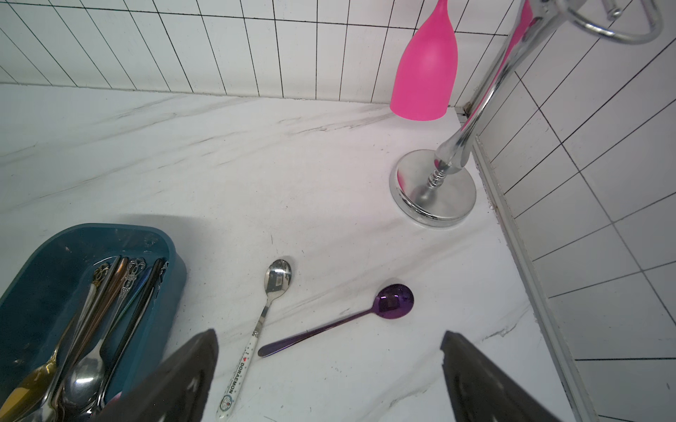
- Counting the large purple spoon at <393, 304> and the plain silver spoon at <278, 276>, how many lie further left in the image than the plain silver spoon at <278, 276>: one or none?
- none
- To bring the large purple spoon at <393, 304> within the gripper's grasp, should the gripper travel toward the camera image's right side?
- yes
